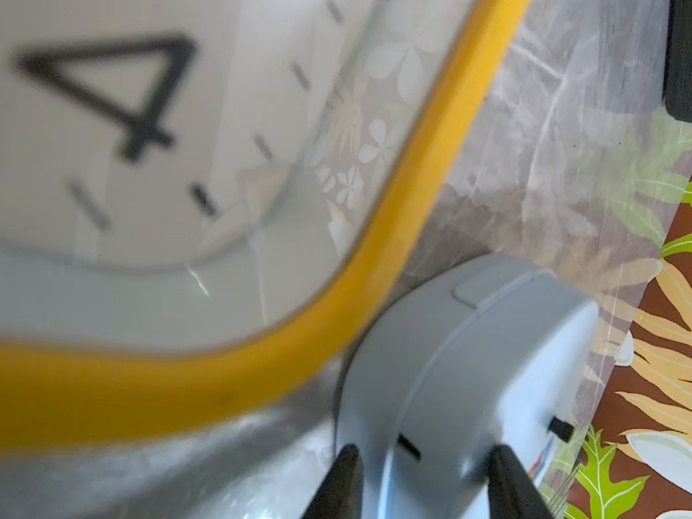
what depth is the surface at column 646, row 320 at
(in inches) 19.8 inches
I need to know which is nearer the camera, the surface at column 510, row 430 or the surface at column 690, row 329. the surface at column 510, row 430
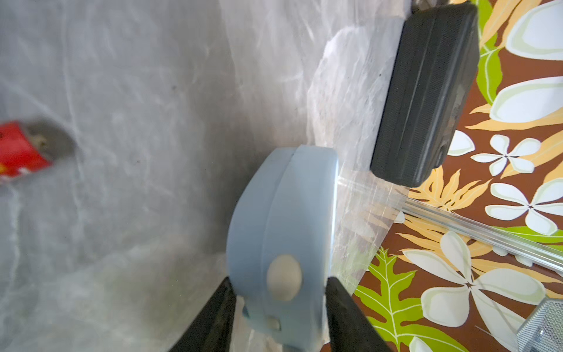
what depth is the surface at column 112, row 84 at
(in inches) 2.8 inches
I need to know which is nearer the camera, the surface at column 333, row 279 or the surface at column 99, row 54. the surface at column 99, row 54
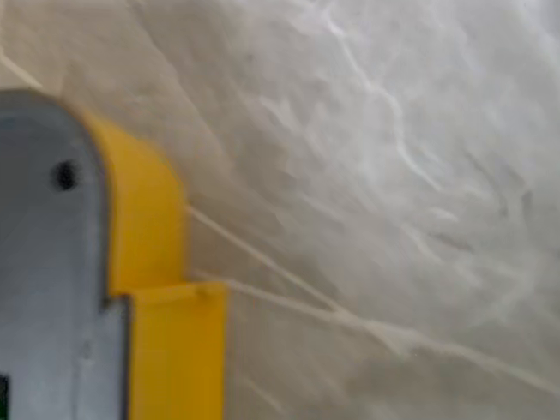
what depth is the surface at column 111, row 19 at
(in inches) 5.1 inches
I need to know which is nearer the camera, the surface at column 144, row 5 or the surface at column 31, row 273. the surface at column 31, row 273
